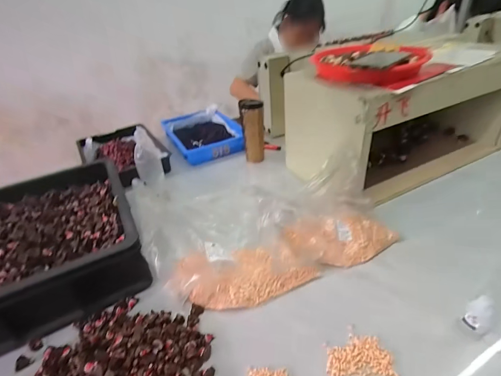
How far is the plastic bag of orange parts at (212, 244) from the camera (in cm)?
62.5
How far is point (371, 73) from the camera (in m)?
0.646
